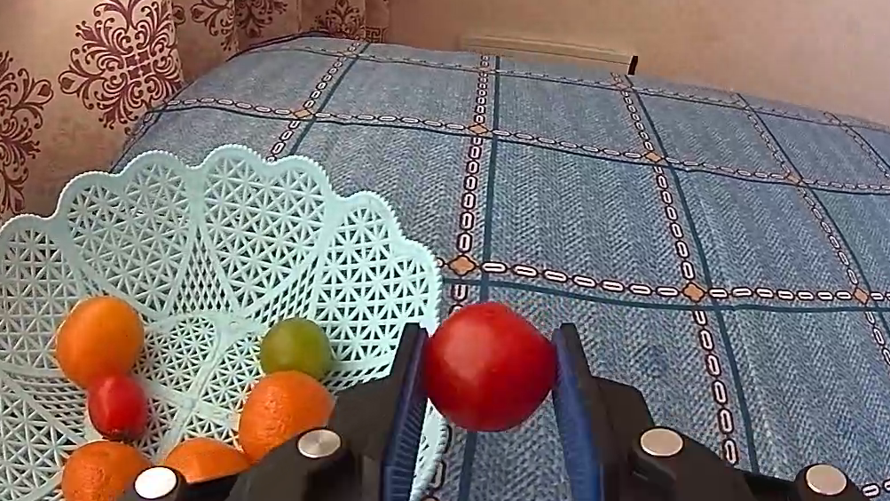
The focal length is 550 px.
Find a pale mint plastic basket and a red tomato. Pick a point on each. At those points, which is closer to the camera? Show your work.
Pale mint plastic basket: pixel (227, 245), depth ≈ 24.4 cm
Red tomato: pixel (489, 366), depth ≈ 10.7 cm
Compare the depths: 10.7 < 24.4
Closer: red tomato
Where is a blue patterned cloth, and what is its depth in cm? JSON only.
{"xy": [775, 269], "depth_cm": 30.1}
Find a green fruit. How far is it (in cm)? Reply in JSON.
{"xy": [296, 345], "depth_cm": 19.9}
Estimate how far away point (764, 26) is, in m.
1.15
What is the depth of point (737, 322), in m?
0.27
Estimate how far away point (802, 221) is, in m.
0.34
